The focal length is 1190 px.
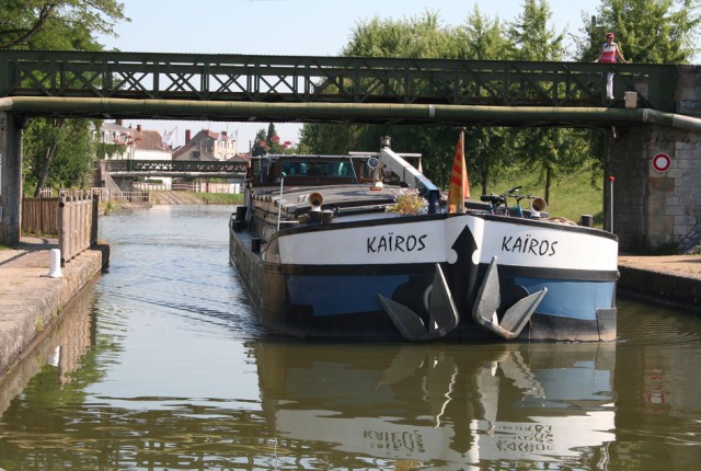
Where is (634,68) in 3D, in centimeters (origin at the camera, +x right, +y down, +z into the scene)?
(627, -368, 2625)

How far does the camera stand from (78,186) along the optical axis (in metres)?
62.1

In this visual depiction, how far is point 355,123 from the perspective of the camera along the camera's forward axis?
89.4 feet

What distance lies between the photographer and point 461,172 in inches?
505

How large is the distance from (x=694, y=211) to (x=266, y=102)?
9.50 meters

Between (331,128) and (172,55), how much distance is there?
24189 mm

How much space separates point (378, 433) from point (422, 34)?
162 ft

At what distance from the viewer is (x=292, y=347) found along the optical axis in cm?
1352

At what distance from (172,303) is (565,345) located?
709cm

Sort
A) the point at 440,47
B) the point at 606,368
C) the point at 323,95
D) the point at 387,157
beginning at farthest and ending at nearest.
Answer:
the point at 440,47 > the point at 323,95 > the point at 387,157 > the point at 606,368

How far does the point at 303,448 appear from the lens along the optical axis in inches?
342

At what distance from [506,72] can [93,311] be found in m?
12.8

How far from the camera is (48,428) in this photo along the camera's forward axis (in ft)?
29.8

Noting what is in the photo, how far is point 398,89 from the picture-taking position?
42.5 metres

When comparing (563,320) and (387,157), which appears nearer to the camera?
(563,320)

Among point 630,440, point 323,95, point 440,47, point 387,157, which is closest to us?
point 630,440

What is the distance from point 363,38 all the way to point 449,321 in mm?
47728

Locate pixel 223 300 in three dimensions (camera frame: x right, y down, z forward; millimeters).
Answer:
(-2056, 1059, 19344)

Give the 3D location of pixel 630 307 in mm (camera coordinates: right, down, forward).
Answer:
(4402, 1129, 18719)

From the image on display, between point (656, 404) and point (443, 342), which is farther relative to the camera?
point (443, 342)

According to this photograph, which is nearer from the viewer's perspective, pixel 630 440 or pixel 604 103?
pixel 630 440

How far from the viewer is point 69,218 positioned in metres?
20.2

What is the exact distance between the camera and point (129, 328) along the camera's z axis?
1549 cm
